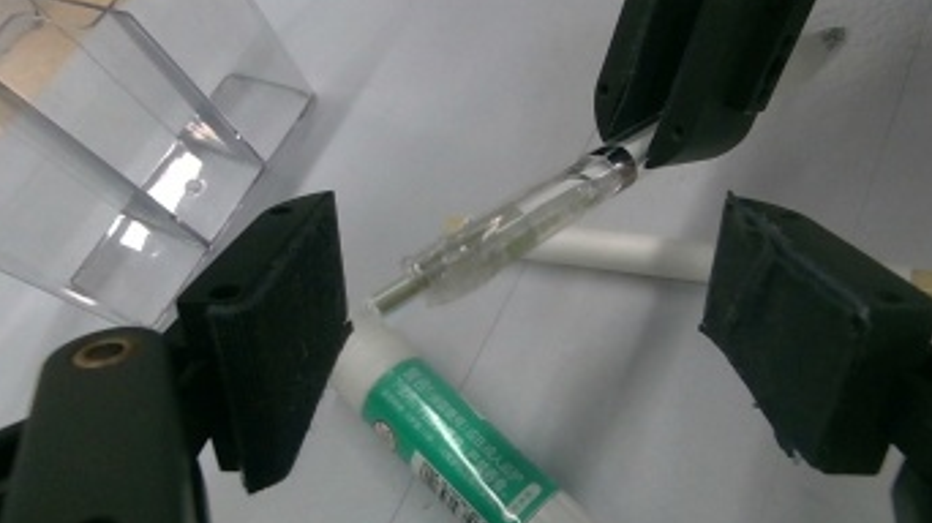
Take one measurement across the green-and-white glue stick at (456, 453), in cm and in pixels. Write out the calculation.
True span ≈ 2.3 cm
Edges: (426, 484), (488, 422)
Apparent span = √((488 - 426)² + (484 - 422)²) = 88 px
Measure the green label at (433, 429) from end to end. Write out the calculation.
True span ≈ 5.5 cm
Edges: (382, 377), (524, 520)
Apparent span = √((524 - 382)² + (520 - 377)²) = 202 px
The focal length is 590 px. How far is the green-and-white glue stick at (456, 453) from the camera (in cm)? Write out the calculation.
Depth = focal length × true span / apparent span = 590 × 2.3 / 88 = 15.4 cm
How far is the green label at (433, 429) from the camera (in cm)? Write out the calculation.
Depth = focal length × true span / apparent span = 590 × 5.5 / 202 = 16.1 cm
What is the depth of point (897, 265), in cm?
16.8
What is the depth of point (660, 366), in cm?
17.7
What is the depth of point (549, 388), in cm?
18.2
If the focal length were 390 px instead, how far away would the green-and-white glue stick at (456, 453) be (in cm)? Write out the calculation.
Depth = focal length × true span / apparent span = 390 × 2.3 / 88 = 10.2 cm
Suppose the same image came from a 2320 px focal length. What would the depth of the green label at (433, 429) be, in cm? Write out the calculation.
Depth = focal length × true span / apparent span = 2320 × 5.5 / 202 = 63.2 cm
